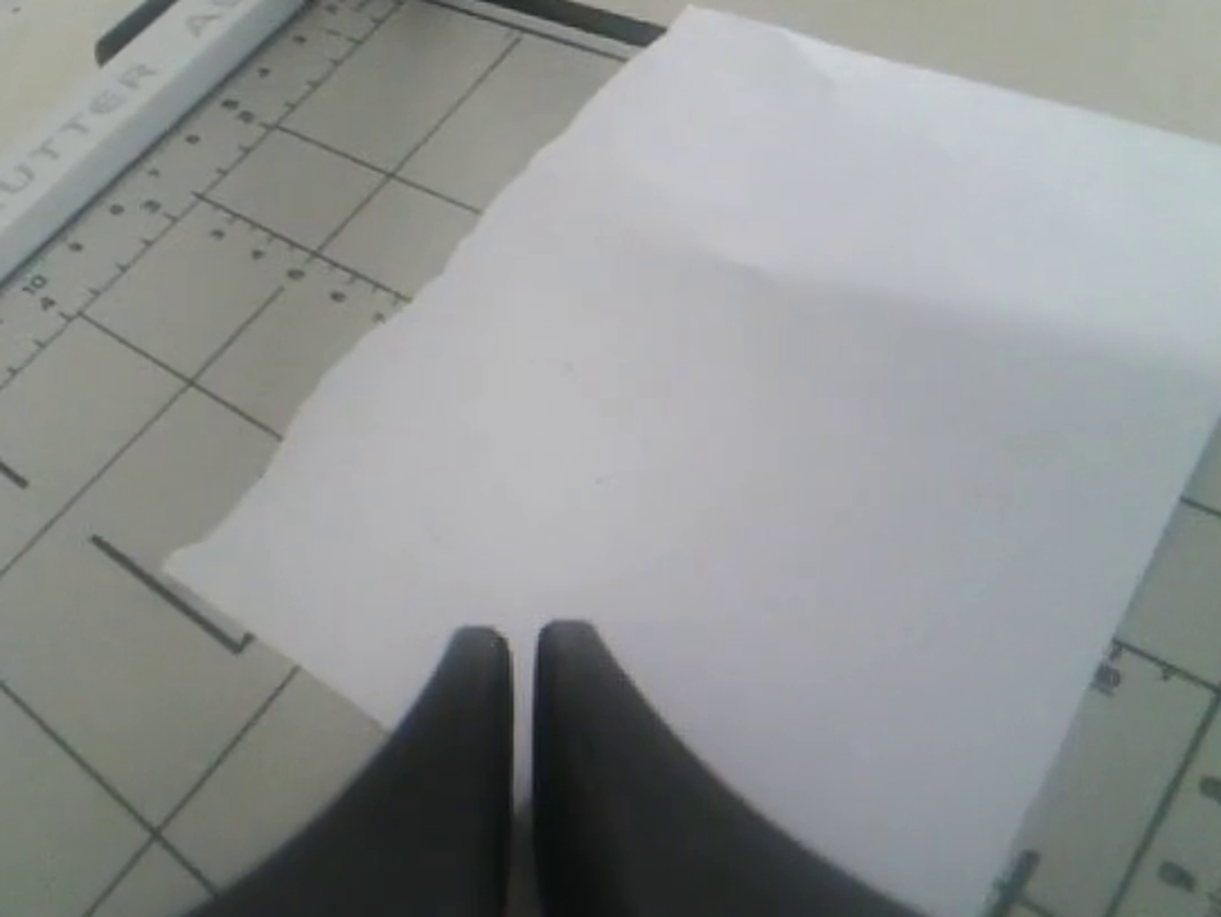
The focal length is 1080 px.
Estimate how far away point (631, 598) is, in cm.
13.8
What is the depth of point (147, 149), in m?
0.21
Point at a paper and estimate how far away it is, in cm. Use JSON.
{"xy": [821, 381], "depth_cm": 14.7}
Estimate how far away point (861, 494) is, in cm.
13.7
